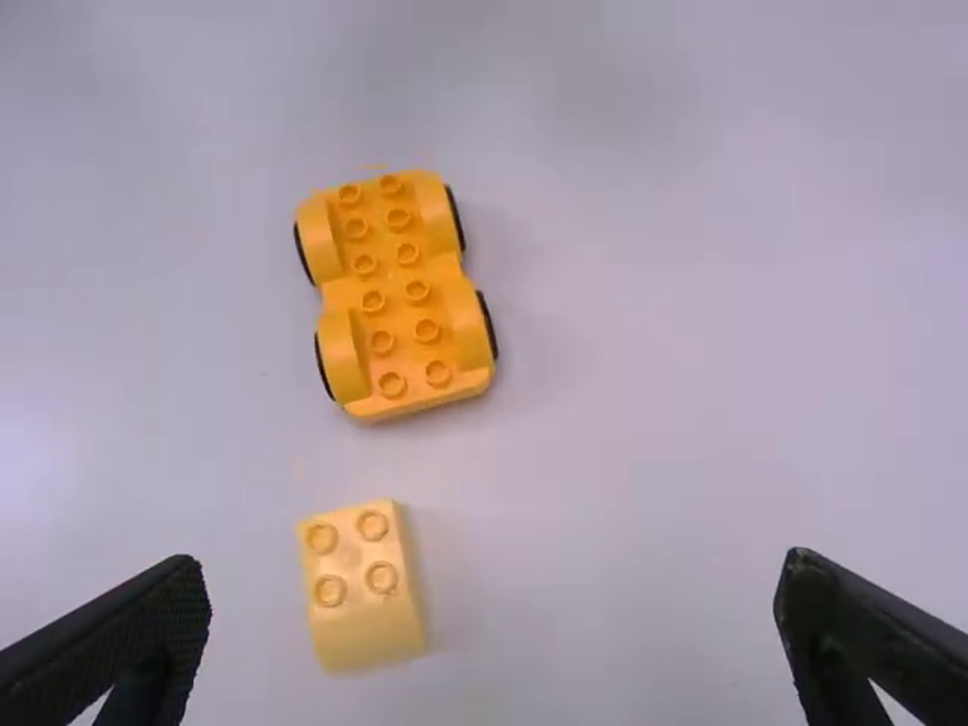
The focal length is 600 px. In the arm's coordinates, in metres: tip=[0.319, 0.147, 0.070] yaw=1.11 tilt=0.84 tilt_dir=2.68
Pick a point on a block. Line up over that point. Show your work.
Block: at (357, 551)
Where the gripper would land: (494, 601)
Offset right in the picture ≈ -0.042 m
Offset up in the picture ≈ 0.015 m
Picture right, in the arm's axes = (cos(yaw), sin(yaw)) = (cos(1.11), sin(1.11)) = (0.445, 0.896)
Picture up, in the arm's axes = (-sin(yaw), cos(yaw)) = (-0.896, 0.445)
Move = offset right · picture right + offset up · picture up = -0.042 · (0.445, 0.896) + 0.015 · (-0.896, 0.445) = (-0.032, -0.031) m
New position = tip + move = (0.319, 0.147) + (-0.032, -0.031) = (0.287, 0.116) m
Length of the move = √((-0.032)² + (-0.031)²) = 0.045 m
Lined up to begin with (within 0.02 m)? 0.045 ≥ 0.02, so no
